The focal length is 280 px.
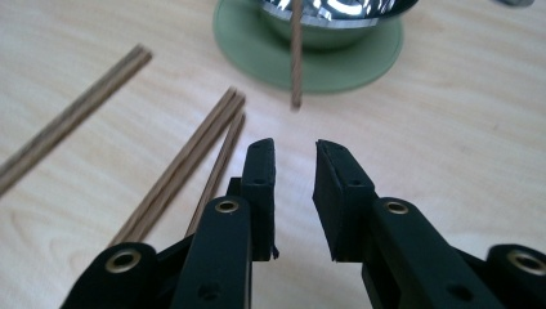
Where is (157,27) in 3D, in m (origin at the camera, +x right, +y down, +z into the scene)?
(-0.097, -0.107, 0.234)

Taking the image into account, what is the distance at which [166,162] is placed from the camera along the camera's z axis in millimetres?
176

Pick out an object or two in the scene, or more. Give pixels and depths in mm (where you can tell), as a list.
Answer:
- bowl (328,16)
- mat (322,71): 210 mm

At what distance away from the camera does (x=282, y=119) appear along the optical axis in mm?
194

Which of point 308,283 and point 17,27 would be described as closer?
point 308,283

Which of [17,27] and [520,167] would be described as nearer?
[520,167]

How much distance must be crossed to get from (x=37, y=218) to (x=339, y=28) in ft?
0.68

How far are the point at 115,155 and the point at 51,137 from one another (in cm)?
4.5

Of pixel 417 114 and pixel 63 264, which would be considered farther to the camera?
pixel 417 114

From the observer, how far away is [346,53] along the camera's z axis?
218 millimetres

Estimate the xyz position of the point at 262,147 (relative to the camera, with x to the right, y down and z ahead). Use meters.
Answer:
(-0.004, -0.002, 0.095)

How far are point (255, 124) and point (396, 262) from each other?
14.6 cm

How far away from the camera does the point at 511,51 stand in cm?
23.4

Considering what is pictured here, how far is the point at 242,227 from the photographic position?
0.208 feet

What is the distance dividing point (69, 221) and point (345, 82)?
0.649 ft

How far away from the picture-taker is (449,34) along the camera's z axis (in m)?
0.24

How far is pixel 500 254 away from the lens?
0.06 m

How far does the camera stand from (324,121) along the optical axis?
194 millimetres
